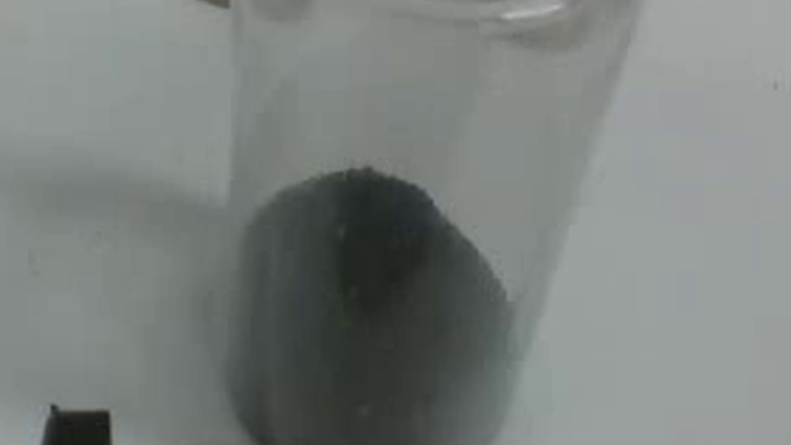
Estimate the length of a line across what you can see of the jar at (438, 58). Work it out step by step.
Actual size ≈ 6.2 cm
Opposite edges: (231, 24), (614, 88)
Apparent size = √((614 - 231)² + (88 - 24)²) = 388 px
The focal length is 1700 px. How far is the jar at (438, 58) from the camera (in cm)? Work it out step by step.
Distance from the camera = focal length · actual size / apparent size = 1700 · 6.2 / 388 = 27.2 cm
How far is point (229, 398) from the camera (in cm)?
38.1
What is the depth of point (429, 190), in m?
0.273
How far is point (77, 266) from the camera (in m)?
0.400
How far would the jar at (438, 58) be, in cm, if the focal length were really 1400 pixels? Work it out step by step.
Distance from the camera = focal length · actual size / apparent size = 1400 · 6.2 / 388 = 22.4 cm
